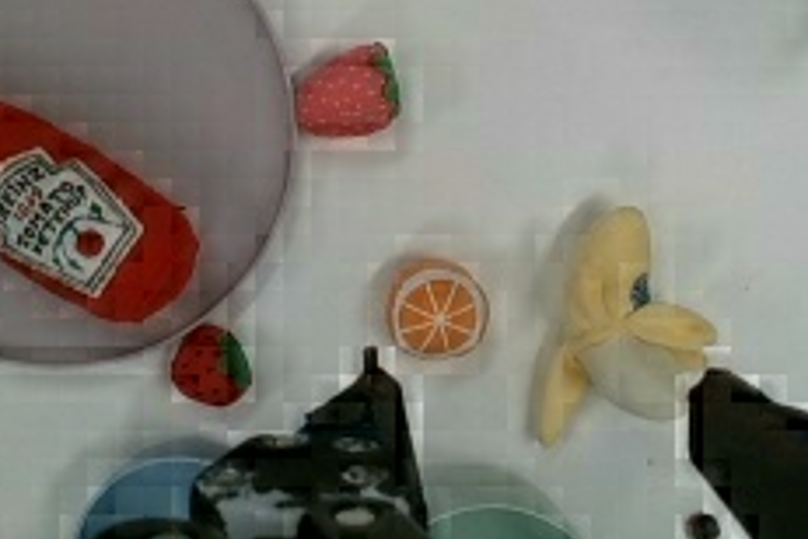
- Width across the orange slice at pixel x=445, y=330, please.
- 0.050 meters
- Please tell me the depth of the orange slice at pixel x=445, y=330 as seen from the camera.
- 0.549 meters
